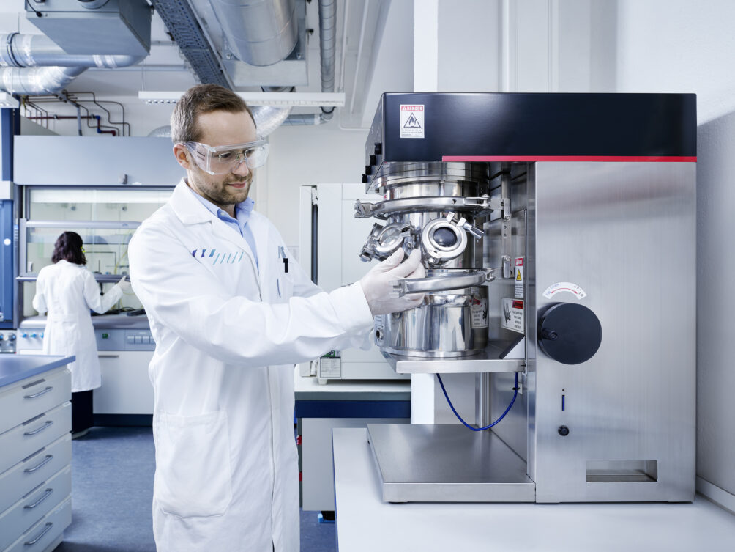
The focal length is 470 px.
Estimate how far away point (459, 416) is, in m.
1.143
